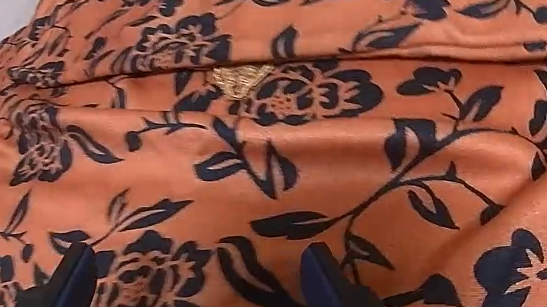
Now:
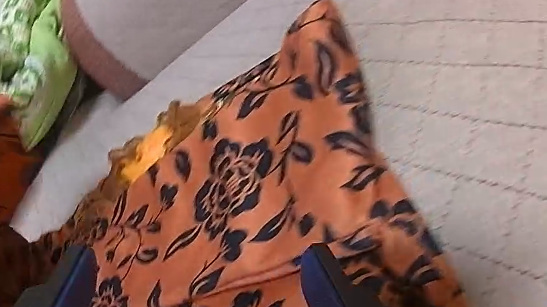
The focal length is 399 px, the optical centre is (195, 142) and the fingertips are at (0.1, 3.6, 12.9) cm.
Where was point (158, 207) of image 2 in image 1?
out of view
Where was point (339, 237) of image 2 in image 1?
out of view
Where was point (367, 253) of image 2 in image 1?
out of view
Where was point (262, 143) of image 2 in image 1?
out of view
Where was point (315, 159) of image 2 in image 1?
out of view
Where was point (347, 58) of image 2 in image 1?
out of view
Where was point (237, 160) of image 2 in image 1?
out of view
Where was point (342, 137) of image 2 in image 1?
out of view
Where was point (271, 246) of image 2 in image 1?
[490, 24]
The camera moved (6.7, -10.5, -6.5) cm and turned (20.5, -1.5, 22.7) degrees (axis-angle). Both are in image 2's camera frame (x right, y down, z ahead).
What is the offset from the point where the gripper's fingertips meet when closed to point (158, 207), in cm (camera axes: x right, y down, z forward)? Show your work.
In image 1: out of view, so can't triangulate
Depth by eye ≈ 32.9 cm
Right of the camera = (x − centre x) × depth / focal length = (158 − 195) × 32.9 / 399 = -3.1 cm
Down from the camera = (y − centre y) × depth / focal length = (207 − 142) × 32.9 / 399 = 5.4 cm
Offset = (right, down, depth) − fingertips = (-3.1, 5.4, 32.9) − (0.1, 3.6, 12.9) = (-3.2, 1.8, 20.0) cm
Would closing now pinch that exact spot? no
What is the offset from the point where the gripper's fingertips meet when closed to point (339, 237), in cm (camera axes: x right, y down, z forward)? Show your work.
In image 1: out of view, so can't triangulate
Depth by eye ≈ 16.9 cm
Right of the camera ≈ 6.6 cm
Down from the camera ≈ 4.3 cm
Offset = (right, down, depth) − fingertips = (6.6, 4.3, 16.9) − (0.1, 3.6, 12.9) = (6.5, 0.7, 4.0) cm
Would closing now pinch that exact spot? no
